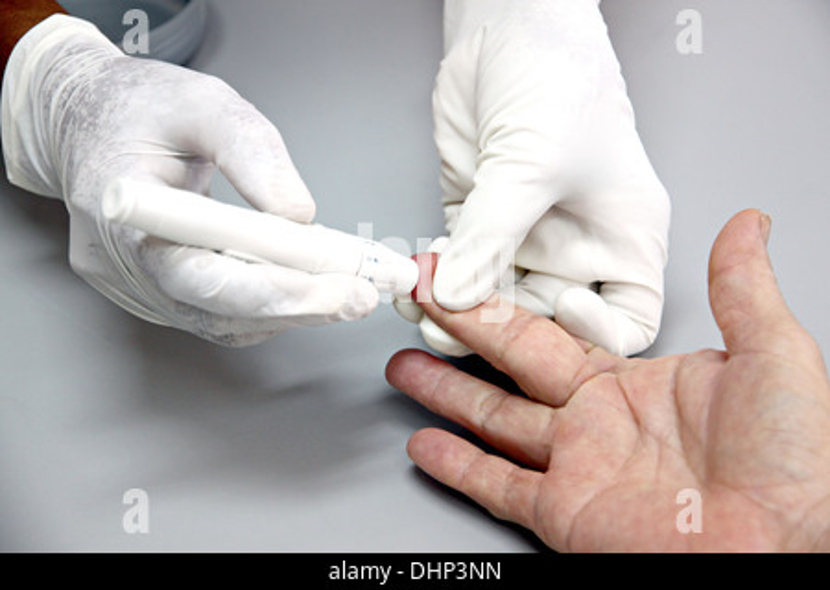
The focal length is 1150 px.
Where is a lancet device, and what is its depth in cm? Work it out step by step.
Location: (253, 235)
Edge pixels: (106, 198), (415, 275)
Span in the image = √((415 - 106)² + (275 - 198)²) = 318 px
True span ≈ 11.0 cm
Depth = focal length · true span / span in the image = 1150 · 11.0 / 318 = 39.8 cm
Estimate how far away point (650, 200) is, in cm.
45.7
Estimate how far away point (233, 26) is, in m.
0.591
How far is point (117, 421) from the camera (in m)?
0.443
